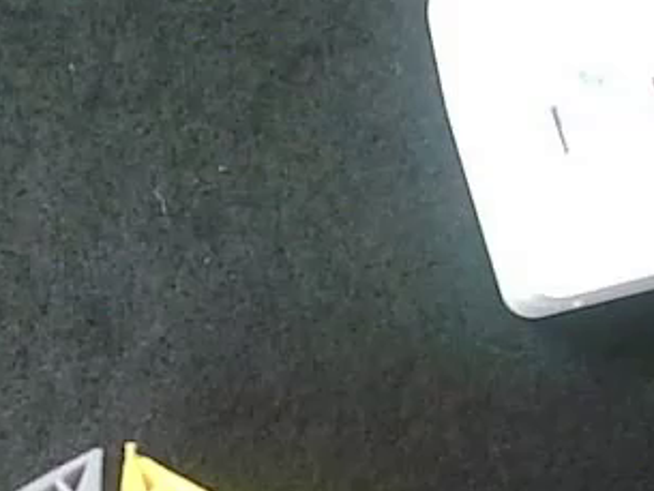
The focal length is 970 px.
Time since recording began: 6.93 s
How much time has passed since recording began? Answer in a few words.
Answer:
6.93 s
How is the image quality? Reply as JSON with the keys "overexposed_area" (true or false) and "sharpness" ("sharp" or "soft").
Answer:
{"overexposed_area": true, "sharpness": "soft"}
Tell me the distance from the camera to the spot at (627, 348).
Answer:
Around 13.7 cm
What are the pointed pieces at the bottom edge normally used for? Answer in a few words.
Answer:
Gripping and picking up objects
what is distance of the point at (605, 78) to the camera
Answer:
Around 13.0 cm
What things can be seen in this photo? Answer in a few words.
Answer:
White object, dark carpet-like surface, grey and yellow gripper tips
Where along the depth axis is the spot at (601, 288), counting from the camera?
Answer:
Around 12.6 cm
